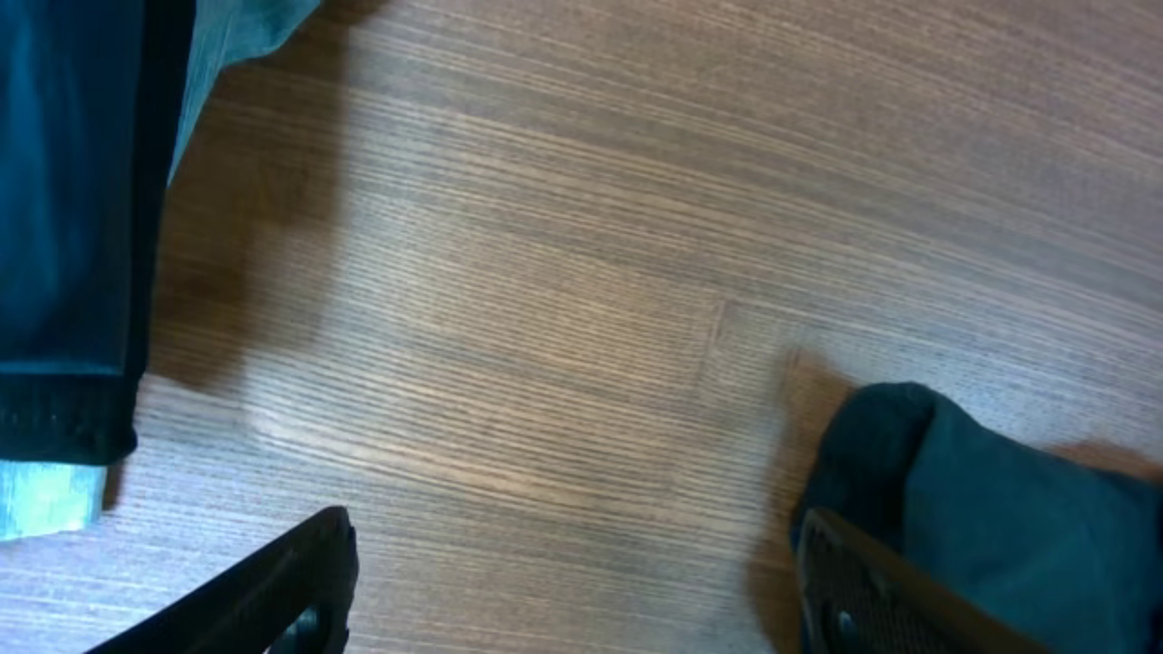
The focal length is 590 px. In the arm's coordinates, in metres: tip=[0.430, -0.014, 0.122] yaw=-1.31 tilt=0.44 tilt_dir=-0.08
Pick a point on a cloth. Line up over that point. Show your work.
Cloth: at (1027, 527)
Going straight down, the gripper lands at: (526, 400)
Error right in the image ≈ 0.197 m
Error up in the image ≈ -0.050 m
Image right, in the arm's axes = (cos(yaw), sin(yaw)) = (cos(-1.31), sin(-1.31)) = (0.258, -0.966)
Image up, in the arm's axes = (-sin(yaw), cos(yaw)) = (0.966, 0.258)
Move = error right × image right + error up × image up = 0.197 × (0.258, -0.966) + (-0.050) × (0.966, 0.258) = (0.003, -0.203) m
Goal = tip + move = (0.430, -0.014) + (0.003, -0.203) = (0.433, -0.217) m
Distance to move = √(0.003² + (-0.203)²) = 0.203 m
Lined up to begin with (within 0.02 m)? 0.203 ≥ 0.02, so no
